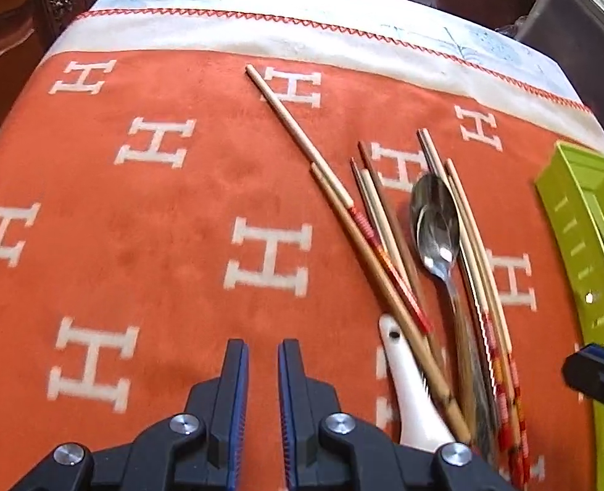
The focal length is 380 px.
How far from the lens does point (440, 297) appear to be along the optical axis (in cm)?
22.8

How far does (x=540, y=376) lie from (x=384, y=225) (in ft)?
0.513

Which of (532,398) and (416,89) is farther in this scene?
(416,89)

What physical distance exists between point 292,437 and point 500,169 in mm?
300

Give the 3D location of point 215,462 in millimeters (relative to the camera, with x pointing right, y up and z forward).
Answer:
(-18, -47, 72)

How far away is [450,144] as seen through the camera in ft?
0.964

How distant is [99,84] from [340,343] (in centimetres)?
26.2

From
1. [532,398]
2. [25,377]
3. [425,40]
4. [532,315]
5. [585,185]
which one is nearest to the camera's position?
[25,377]

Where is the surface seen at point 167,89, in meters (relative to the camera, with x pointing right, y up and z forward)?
(-0.101, 0.121, 0.263)

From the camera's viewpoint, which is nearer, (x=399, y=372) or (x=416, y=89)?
(x=399, y=372)

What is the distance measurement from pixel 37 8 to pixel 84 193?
39.4 cm

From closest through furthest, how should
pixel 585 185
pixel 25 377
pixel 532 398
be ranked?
pixel 25 377, pixel 532 398, pixel 585 185

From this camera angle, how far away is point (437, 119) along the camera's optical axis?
0.999 ft

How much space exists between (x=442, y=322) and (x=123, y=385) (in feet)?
0.606

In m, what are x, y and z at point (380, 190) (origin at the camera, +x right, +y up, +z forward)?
(0.053, 0.037, 0.251)

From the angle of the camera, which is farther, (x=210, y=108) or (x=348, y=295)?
(x=210, y=108)

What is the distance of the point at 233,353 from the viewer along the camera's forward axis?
0.364 feet

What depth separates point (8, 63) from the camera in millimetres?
325

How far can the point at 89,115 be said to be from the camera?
0.240m

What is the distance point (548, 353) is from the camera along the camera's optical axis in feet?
0.745

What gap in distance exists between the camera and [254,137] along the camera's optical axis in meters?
0.255

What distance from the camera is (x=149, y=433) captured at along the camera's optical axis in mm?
72

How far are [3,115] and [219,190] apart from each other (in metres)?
0.346
